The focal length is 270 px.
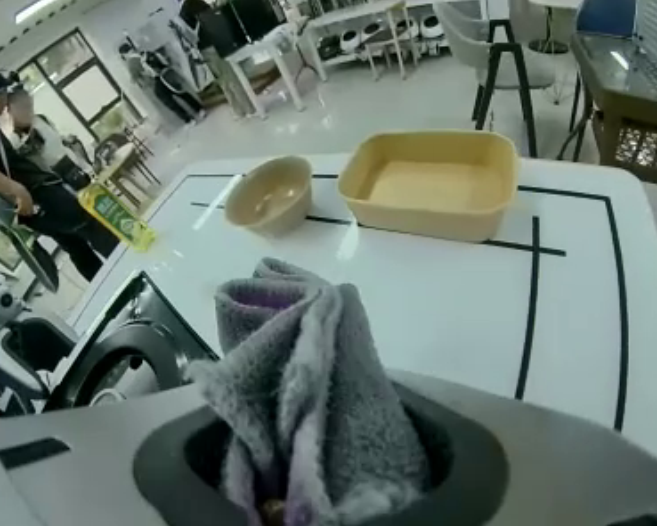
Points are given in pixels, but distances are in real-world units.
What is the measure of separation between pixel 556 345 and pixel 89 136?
5747mm

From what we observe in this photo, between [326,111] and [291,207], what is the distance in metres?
2.540

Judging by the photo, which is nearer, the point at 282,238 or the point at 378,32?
the point at 282,238

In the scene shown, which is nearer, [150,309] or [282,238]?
[150,309]

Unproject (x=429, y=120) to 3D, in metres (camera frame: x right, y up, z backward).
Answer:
(0.764, 1.045, -1.766)

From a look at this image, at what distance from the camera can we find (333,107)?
2.381 meters

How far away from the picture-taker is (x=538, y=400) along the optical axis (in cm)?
15.3

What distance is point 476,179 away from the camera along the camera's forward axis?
26.4cm

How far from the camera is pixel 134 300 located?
23.1cm

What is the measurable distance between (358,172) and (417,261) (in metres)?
0.124

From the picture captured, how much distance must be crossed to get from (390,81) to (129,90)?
462.6cm

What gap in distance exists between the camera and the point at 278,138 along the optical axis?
240.9 cm

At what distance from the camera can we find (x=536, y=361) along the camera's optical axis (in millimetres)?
167

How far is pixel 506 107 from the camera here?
1.525 meters

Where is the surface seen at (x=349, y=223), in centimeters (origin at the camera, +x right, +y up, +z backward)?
(2.4, 4.4, -30.2)

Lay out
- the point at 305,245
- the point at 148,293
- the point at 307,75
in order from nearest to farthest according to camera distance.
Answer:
the point at 148,293, the point at 305,245, the point at 307,75

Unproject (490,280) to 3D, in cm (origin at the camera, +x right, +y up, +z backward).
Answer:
(13.8, -1.7, -21.2)

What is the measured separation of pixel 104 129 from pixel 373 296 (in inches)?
224.41

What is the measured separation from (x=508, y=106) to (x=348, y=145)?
123.8 centimetres

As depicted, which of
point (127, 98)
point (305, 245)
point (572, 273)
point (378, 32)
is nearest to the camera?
point (572, 273)

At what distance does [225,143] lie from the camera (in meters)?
2.812

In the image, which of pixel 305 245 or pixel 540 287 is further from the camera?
pixel 305 245

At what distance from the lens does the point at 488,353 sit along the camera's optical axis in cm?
18.4
